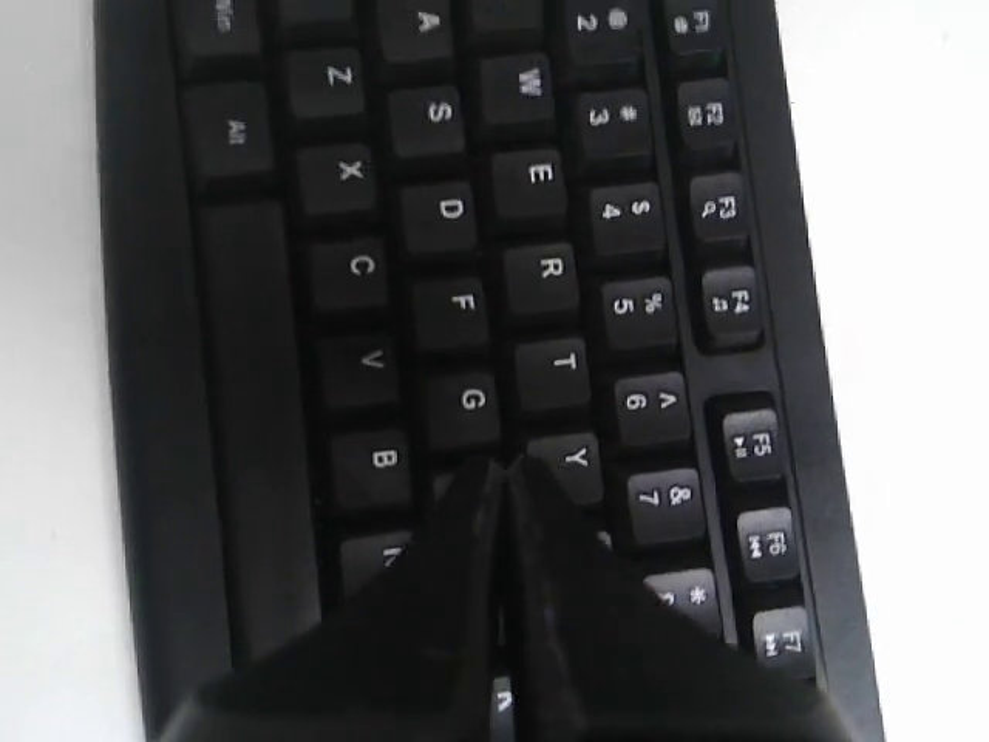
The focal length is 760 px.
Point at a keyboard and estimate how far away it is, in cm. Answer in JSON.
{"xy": [421, 235], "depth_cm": 15.2}
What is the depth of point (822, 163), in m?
0.182
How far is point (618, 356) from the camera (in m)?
0.154
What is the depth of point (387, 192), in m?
0.154
